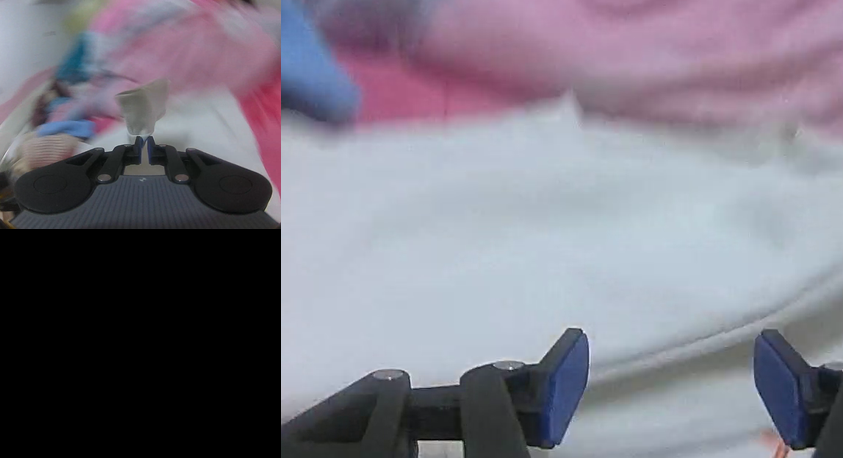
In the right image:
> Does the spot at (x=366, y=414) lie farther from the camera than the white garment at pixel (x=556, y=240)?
No.
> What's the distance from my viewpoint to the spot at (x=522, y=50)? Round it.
39 centimeters from the camera.
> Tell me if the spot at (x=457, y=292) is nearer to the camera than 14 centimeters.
No.
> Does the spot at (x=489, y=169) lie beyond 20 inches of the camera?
No.
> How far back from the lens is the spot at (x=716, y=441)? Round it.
It's 21 centimeters away.
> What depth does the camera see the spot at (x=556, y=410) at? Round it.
Somewhere near 11 centimeters.
